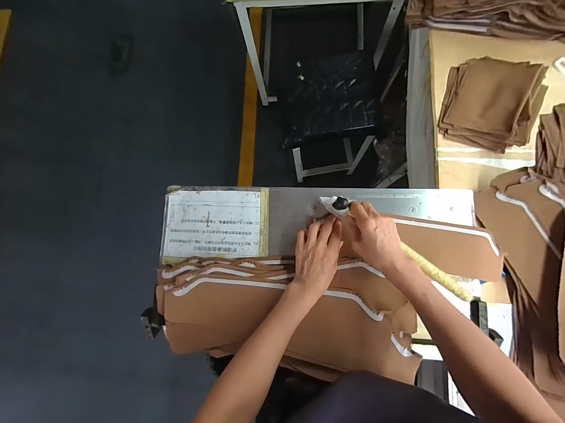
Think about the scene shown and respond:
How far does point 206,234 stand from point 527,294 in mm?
713

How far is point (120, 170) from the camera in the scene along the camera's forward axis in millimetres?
1477

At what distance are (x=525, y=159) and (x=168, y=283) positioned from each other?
880mm

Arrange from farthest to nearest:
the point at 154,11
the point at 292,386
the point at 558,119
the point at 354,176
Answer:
the point at 154,11 → the point at 354,176 → the point at 558,119 → the point at 292,386

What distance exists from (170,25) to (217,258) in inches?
73.24

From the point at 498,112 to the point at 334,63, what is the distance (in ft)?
1.894

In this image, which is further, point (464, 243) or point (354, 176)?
point (354, 176)

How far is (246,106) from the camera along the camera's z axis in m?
1.456

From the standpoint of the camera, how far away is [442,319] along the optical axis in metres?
0.318

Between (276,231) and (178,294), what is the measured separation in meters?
0.219

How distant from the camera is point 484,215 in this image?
1.901 ft

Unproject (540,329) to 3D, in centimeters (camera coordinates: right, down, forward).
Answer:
(54.7, 25.0, 50.3)

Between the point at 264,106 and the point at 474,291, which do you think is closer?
the point at 474,291

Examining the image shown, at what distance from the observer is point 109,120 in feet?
4.793

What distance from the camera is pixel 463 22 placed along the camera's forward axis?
64.1 centimetres

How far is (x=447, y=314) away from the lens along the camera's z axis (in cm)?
31.8

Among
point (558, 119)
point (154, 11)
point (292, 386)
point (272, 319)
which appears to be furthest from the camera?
point (154, 11)

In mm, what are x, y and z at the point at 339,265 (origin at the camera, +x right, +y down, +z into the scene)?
(109, 102, 451)

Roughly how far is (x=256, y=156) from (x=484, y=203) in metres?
1.141

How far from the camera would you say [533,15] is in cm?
59.3

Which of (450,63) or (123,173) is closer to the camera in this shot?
(450,63)

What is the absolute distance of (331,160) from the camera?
50.49 inches

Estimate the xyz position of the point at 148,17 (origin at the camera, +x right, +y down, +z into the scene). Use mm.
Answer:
(-864, -1249, 1529)
